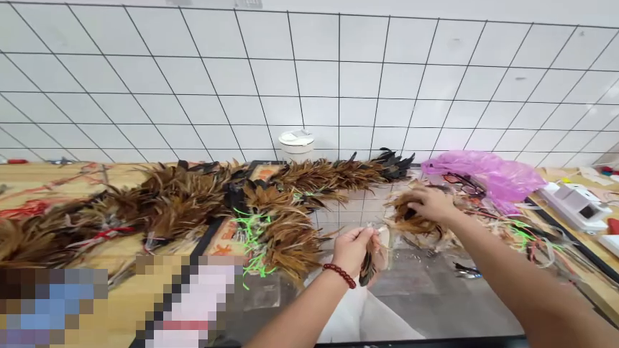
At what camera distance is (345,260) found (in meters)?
0.356

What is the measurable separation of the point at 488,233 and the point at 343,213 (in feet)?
2.412

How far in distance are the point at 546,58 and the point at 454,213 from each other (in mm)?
530

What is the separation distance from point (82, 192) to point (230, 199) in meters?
0.442

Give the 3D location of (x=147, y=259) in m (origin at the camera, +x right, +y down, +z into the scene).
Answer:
(-0.257, 0.187, 0.418)

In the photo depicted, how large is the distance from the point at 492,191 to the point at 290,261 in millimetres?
530

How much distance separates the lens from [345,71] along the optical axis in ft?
1.778

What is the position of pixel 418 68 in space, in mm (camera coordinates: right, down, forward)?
(257, -325, 510)

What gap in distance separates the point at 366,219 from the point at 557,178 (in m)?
0.746

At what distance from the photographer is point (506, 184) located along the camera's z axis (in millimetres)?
476

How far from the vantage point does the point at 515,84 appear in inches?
19.43

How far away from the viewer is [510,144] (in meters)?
0.630

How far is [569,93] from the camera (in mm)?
489

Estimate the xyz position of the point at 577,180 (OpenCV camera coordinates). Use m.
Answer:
(0.893, 0.027, 0.604)

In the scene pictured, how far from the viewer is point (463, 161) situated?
554 millimetres

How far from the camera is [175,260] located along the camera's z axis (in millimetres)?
445

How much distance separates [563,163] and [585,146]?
9.3 cm

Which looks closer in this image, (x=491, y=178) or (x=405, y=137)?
(x=491, y=178)

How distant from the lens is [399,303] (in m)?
1.176

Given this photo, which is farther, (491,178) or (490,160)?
(490,160)
